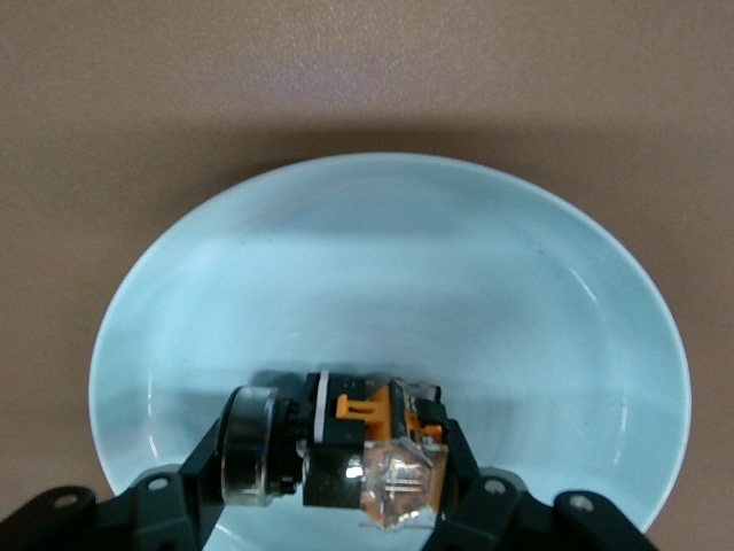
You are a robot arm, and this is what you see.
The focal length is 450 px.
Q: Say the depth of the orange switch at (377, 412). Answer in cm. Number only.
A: 13.2
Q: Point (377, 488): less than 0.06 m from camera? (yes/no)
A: no
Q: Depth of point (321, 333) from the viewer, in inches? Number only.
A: 5.7
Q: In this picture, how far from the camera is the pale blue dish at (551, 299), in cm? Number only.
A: 13.8
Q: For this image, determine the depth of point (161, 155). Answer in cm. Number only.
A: 12.9
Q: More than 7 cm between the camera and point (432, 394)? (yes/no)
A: yes
